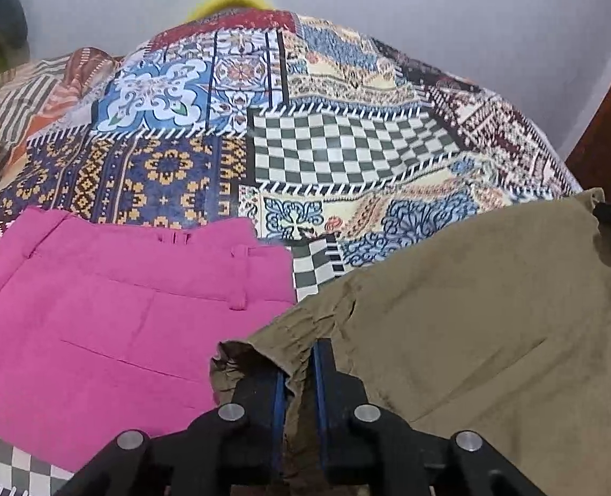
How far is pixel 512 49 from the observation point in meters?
1.158

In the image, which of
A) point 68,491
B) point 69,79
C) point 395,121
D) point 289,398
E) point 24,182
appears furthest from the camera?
point 69,79

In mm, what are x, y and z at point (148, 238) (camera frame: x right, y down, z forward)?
(-110, -8, 213)

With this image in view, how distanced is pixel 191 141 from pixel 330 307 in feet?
0.755

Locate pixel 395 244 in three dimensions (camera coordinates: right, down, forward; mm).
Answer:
(62, -3, 220)

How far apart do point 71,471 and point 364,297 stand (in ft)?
0.541

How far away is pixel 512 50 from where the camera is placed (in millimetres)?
1164

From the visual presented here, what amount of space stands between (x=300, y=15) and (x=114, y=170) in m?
0.408

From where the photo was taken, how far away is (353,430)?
0.238 feet

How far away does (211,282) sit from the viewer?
189 millimetres

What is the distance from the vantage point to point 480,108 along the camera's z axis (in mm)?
358

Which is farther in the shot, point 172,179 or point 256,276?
point 172,179

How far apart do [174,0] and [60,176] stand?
1081 millimetres

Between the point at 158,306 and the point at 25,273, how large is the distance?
0.330ft

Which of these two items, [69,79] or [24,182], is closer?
[24,182]

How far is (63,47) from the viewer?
2.827 ft

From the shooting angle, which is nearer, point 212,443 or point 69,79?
point 212,443

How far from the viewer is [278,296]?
0.191 meters

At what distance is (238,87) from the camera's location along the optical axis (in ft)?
1.084

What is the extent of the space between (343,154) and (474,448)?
0.292 m

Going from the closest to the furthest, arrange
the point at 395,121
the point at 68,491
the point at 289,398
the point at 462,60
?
1. the point at 68,491
2. the point at 289,398
3. the point at 395,121
4. the point at 462,60

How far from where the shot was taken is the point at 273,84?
0.338 m

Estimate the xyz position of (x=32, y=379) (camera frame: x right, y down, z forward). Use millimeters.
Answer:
(-143, 66, 117)
